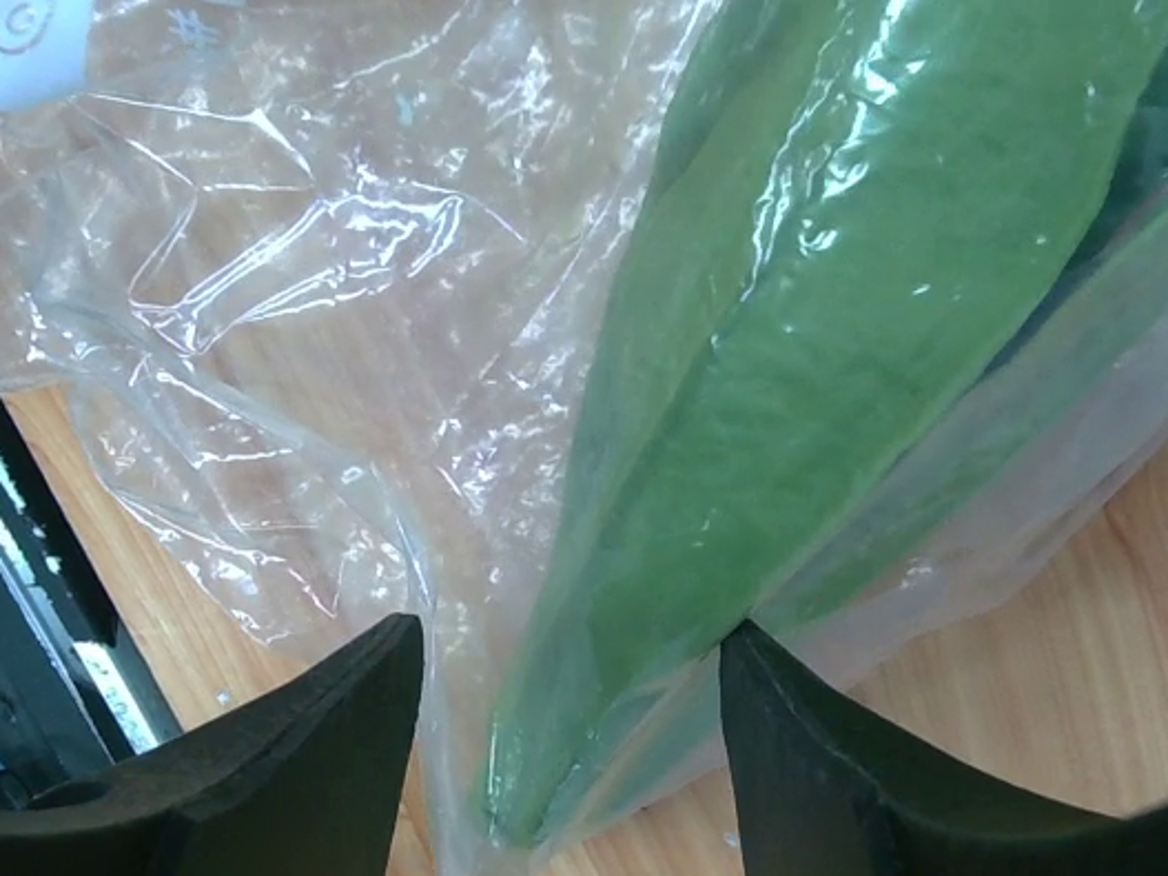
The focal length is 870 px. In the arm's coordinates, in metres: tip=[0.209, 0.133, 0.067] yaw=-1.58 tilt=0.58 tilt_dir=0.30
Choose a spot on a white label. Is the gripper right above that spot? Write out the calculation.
White label: at (3, 54)
Spot straight below the gripper: (568, 640)
Gap right in the picture ≈ -0.065 m
Gap up in the picture ≈ 0.087 m
Picture right, in the arm's axes = (cos(yaw), sin(yaw)) = (cos(-1.58), sin(-1.58)) = (-0.009, -1.000)
Picture up, in the arm's axes = (-sin(yaw), cos(yaw)) = (1.000, -0.009)
Move = gap right × picture right + gap up × picture up = -0.065 × (-0.009, -1.000) + 0.087 × (1.000, -0.009) = (0.088, 0.064) m
Goal = tip + move = (0.209, 0.133) + (0.088, 0.064) = (0.297, 0.197) m
Length of the move = √(0.088² + 0.064²) = 0.109 m
Lined up (within 0.02 m)? 0.109 ≥ 0.02, so no
